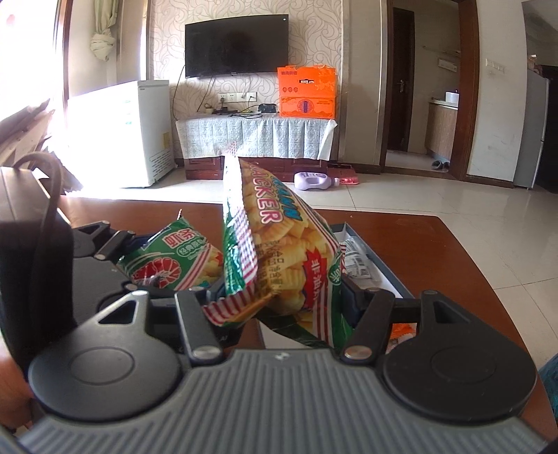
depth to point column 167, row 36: 1.9 metres
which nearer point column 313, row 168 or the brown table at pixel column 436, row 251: the brown table at pixel column 436, row 251
